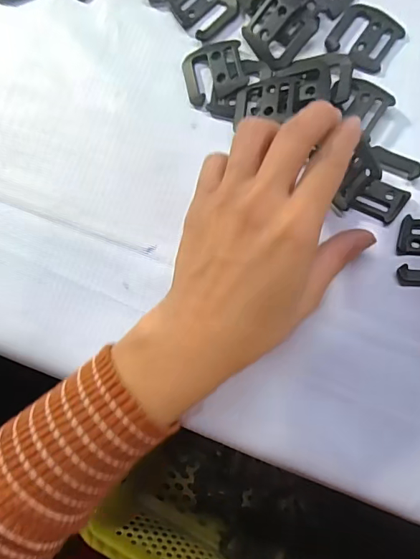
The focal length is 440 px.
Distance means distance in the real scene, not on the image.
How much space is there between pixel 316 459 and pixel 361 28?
0.857ft

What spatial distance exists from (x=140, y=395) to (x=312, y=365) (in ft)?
0.336

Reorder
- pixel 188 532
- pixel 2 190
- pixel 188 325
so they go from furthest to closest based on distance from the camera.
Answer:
pixel 188 532 > pixel 2 190 > pixel 188 325

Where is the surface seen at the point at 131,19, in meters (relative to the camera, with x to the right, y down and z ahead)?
(-0.051, -0.170, 0.319)

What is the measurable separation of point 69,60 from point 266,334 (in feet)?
0.789

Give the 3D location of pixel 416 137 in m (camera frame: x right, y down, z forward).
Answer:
(0.123, -0.084, 0.267)

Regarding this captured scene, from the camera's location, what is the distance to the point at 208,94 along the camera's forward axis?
296 mm

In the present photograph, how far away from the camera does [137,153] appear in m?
0.300

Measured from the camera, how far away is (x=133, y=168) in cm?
29.8

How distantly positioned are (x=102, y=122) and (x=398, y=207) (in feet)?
0.643

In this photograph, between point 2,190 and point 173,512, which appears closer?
point 2,190

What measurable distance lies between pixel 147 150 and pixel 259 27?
10.3 cm

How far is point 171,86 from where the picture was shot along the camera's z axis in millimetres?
302

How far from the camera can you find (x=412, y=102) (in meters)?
0.272

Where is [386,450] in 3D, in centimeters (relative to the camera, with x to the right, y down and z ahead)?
(9.9, 9.6, 23.2)

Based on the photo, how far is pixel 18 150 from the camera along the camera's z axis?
0.314 metres

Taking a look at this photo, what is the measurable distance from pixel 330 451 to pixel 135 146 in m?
0.225

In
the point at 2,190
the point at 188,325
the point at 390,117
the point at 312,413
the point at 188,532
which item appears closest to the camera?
the point at 188,325

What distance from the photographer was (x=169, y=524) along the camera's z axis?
0.414 meters

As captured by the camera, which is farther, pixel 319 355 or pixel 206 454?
pixel 206 454

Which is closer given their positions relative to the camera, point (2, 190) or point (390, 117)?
point (390, 117)

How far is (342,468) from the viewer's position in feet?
0.769

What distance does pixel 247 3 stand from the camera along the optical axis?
0.979 feet
